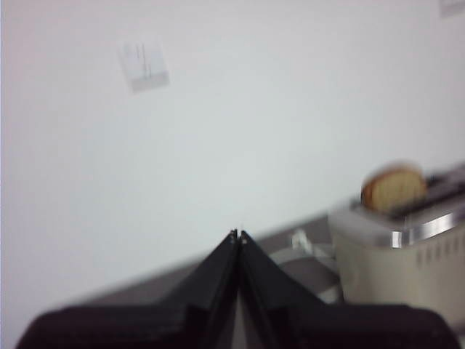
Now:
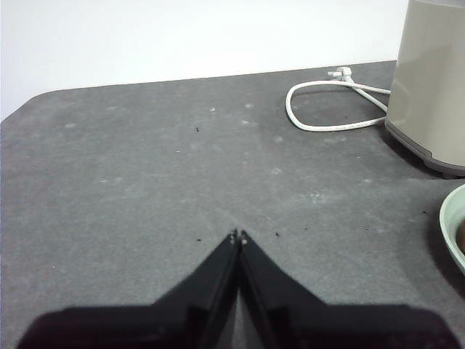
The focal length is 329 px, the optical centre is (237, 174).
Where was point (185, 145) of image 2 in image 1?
out of view
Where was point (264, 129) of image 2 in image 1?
hidden
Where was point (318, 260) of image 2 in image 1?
out of view
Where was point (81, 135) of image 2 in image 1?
out of view
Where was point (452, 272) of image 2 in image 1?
out of view
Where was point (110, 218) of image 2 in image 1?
out of view
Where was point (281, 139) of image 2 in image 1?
hidden
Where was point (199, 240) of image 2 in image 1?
out of view
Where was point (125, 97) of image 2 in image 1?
hidden
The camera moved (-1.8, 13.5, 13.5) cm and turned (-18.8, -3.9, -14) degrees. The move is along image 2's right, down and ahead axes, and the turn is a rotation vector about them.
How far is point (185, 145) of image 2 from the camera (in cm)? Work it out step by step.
In image 1: out of view, so can't triangulate
Estimated depth ≈ 46.9 cm
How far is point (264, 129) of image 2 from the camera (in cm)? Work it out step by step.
In image 1: hidden, so can't triangulate
Estimated depth ≈ 50.2 cm
